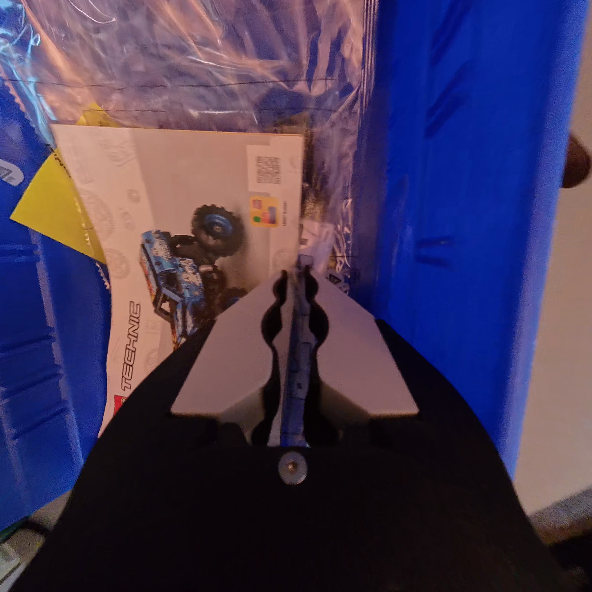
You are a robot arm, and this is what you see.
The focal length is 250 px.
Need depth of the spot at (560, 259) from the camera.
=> Approx. 13.7 cm.
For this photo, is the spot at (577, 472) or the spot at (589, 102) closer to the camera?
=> The spot at (589, 102).
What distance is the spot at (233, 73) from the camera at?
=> Approx. 13.7 cm.
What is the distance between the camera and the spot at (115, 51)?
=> Approx. 14.2 cm.
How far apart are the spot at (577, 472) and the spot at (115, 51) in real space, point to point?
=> Approx. 37.5 cm.
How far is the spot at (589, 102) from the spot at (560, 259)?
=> Approx. 7.6 cm.
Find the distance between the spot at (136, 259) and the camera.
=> Approx. 17.2 cm.
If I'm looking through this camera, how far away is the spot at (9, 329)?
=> Approx. 14.6 cm.
